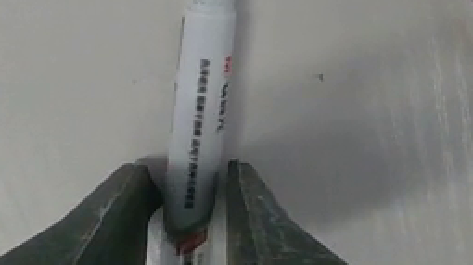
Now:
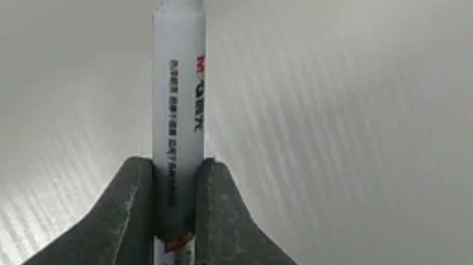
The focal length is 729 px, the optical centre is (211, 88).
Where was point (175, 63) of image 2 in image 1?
moved
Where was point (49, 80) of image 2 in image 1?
out of view
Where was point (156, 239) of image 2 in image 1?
on the gripper
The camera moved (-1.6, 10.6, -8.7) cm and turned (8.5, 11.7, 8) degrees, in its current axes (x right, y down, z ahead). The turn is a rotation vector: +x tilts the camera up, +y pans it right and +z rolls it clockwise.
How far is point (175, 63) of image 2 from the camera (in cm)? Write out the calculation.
In image 1: it moved, so can't triangulate
Depth by eye ≈ 13.2 cm
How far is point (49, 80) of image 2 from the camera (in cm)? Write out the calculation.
In image 1: out of view, so can't triangulate
Depth by eye ≈ 22.7 cm
